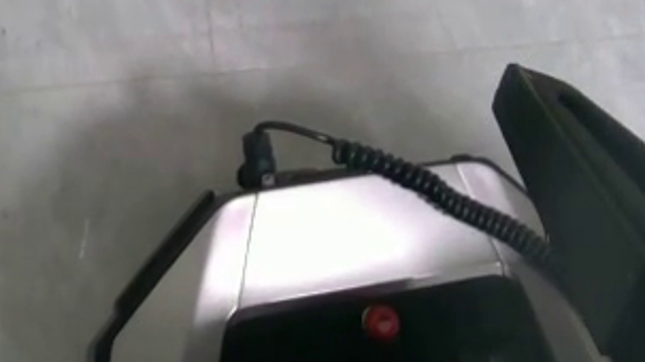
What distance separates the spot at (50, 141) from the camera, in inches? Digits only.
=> 28.5
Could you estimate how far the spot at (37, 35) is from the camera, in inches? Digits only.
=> 28.4
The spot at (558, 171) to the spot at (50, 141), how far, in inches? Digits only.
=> 26.0
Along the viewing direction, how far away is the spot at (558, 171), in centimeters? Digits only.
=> 16.4
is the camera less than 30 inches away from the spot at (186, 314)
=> Yes
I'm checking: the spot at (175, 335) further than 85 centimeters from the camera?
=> No
